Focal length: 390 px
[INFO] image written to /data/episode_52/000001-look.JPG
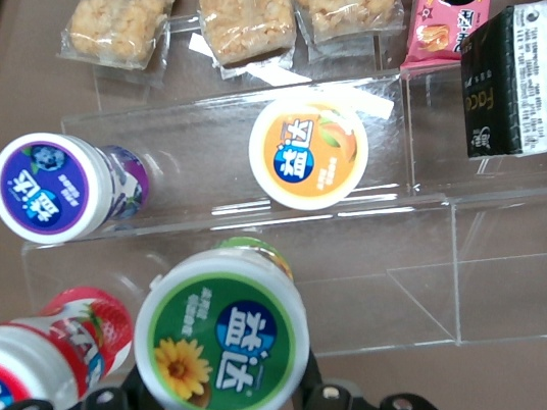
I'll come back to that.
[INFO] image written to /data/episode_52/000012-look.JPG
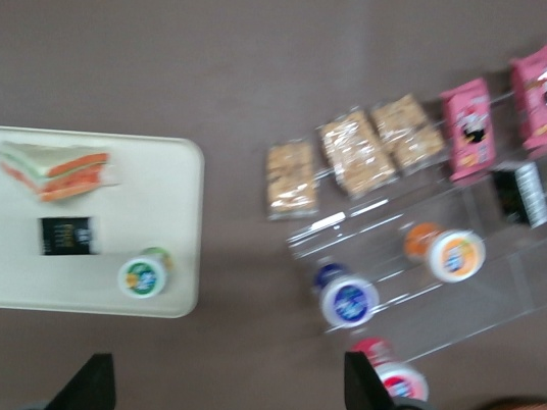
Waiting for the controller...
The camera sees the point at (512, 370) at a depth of 64cm.
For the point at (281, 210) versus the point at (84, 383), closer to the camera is the point at (84, 383).
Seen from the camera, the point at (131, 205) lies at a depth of 57cm.
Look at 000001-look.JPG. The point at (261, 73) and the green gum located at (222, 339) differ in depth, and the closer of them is the green gum located at (222, 339).
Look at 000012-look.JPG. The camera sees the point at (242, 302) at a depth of 59cm.
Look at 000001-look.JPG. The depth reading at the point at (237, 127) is 34cm.
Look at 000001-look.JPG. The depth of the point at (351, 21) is 29cm.
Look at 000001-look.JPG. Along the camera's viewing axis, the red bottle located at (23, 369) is 13cm out.
